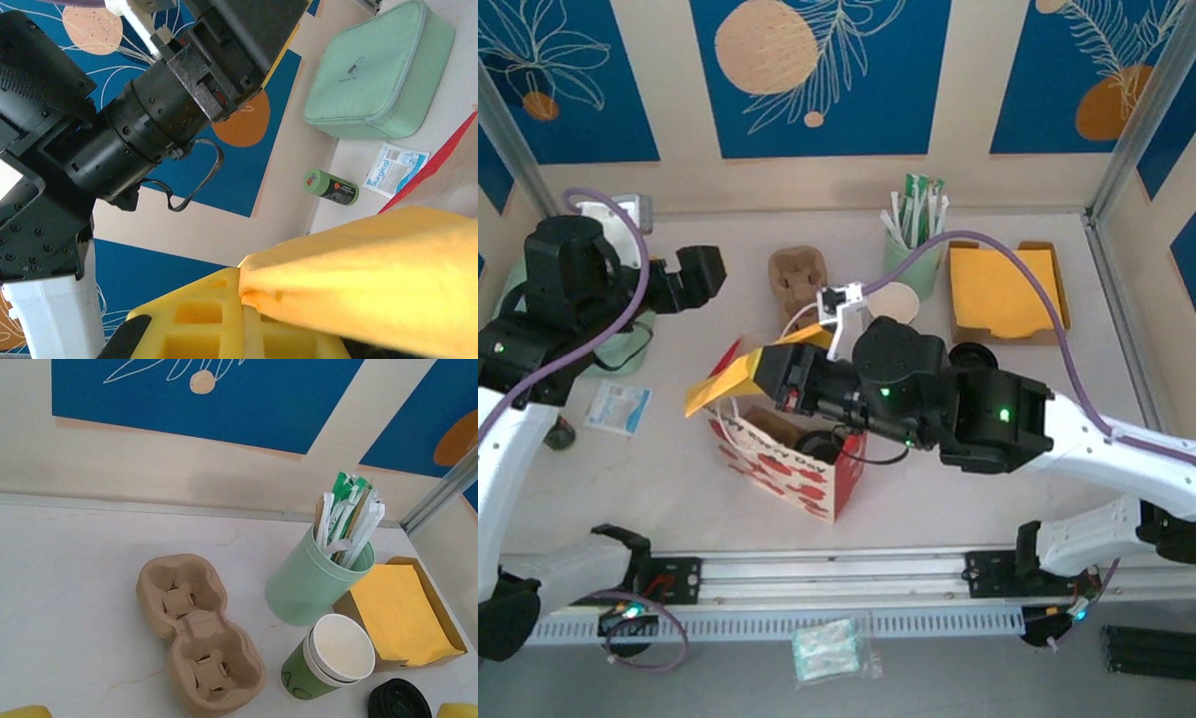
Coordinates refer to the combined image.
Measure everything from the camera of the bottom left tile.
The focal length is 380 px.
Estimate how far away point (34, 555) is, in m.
0.520
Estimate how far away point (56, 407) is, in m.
0.497
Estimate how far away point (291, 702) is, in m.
0.539
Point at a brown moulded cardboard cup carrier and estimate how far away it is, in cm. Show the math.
Pixel: (201, 635)
Edge pixels: (169, 555), (232, 710)
Size in the image = √((232 − 169)² + (710 − 555)²) = 167 px
Physical size ≈ 21.5 cm
Distance from the camera = focal length × physical size / size in the image = 380 × 21.5 / 167 = 48.9 cm
